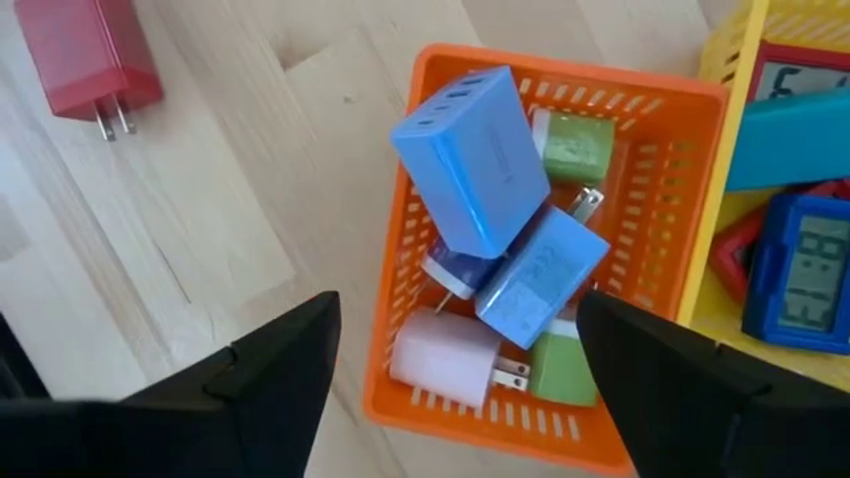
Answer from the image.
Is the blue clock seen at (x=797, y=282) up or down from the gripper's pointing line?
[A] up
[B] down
B

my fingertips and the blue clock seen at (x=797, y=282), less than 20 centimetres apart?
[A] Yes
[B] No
A

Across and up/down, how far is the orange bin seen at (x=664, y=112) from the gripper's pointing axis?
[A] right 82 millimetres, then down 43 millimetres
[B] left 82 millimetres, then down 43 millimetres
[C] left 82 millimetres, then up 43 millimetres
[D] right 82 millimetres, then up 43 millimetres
D

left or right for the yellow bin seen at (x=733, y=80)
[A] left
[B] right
B

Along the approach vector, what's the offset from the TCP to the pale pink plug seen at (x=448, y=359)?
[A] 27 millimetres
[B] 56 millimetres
B

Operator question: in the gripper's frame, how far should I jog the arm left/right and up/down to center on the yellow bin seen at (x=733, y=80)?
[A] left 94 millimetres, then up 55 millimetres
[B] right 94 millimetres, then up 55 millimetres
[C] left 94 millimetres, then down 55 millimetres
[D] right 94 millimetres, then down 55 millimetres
B

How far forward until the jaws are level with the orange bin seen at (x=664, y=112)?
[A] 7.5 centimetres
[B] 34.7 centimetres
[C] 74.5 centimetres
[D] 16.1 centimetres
A

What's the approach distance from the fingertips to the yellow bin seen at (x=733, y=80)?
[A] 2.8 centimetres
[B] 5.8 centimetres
B

